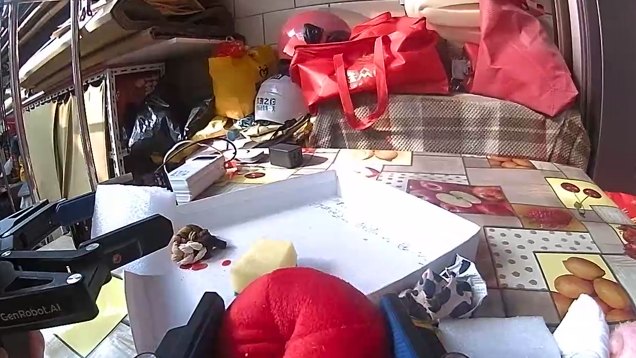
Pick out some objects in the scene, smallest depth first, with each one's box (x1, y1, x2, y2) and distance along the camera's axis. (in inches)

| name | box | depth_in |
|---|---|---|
| white foam block | [91, 185, 177, 275] | 7.5 |
| yellow sponge | [230, 239, 297, 293] | 10.8 |
| white cardboard box | [124, 171, 480, 352] | 13.8 |
| small black box | [269, 144, 303, 168] | 25.0 |
| red tote bag | [290, 13, 449, 130] | 26.7 |
| white helmet | [254, 75, 308, 124] | 37.3 |
| yellow bag | [209, 45, 276, 120] | 37.9 |

